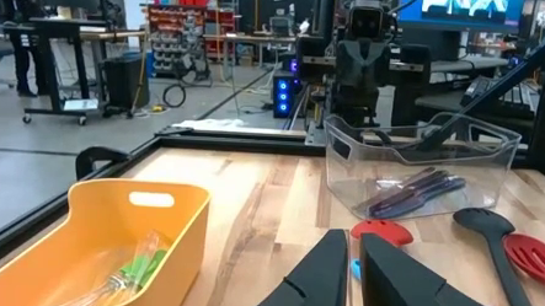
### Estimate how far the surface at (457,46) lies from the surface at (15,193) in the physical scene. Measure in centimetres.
Just about 238 centimeters.

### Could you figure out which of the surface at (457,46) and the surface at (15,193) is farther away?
The surface at (15,193) is further away.

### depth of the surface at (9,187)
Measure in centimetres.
The depth is 244 centimeters.

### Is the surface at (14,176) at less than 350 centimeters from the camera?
Yes

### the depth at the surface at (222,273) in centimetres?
About 40 centimeters.

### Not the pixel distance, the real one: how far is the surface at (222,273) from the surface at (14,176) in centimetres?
264 centimeters

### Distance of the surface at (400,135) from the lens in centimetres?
Its depth is about 54 centimeters.

